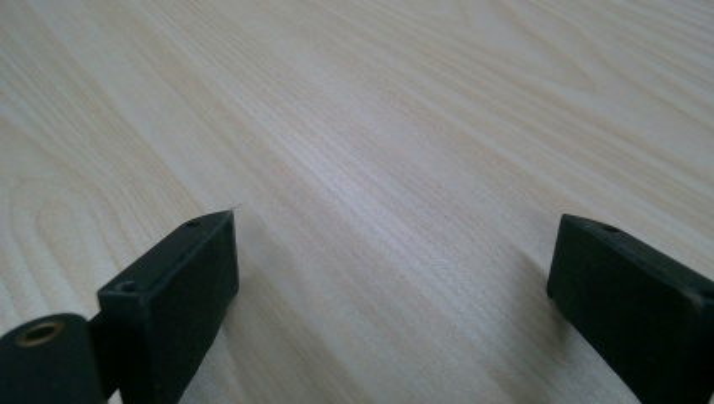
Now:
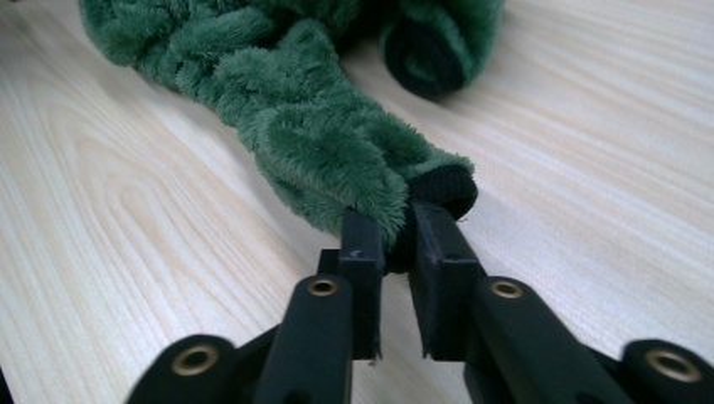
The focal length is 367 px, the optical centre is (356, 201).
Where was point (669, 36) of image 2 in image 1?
out of view
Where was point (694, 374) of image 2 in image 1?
on the gripper
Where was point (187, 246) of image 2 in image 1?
hidden
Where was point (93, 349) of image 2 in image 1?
out of view
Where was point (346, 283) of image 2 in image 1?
on the gripper
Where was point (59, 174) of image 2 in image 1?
out of view
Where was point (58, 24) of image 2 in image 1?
out of view
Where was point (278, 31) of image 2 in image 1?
out of view
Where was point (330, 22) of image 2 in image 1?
out of view
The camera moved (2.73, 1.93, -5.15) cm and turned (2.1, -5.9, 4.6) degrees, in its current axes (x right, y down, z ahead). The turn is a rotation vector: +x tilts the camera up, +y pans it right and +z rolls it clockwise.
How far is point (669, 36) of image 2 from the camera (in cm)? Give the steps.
In image 1: out of view, so can't triangulate
Depth ≈ 17.5 cm
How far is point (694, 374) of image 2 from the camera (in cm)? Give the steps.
In image 1: it moves with the camera, so can't triangulate
Depth ≈ 5.0 cm
